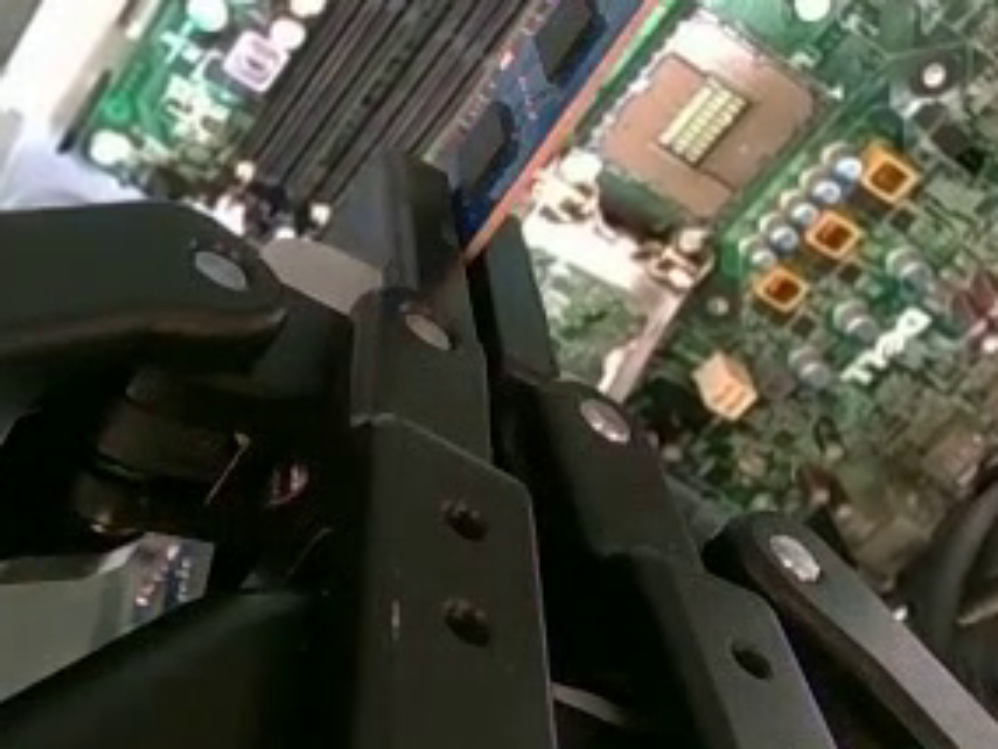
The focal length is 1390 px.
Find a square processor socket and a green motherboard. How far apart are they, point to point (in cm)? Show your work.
Square processor socket: pixel (716, 110), depth: about 32.0 cm
Green motherboard: pixel (894, 173), depth: about 32.7 cm
Gap across the image: about 4.6 cm
Depth gap = 32.7 - 32.0 = 0.7 cm
Distance = sqrt(gap across the image^2 + depth gap^2) = sqrt(4.6^2 + 0.7^2) = 4.7 cm
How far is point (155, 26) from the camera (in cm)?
30.5
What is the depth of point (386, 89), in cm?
30.9
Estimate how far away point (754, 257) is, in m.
0.333
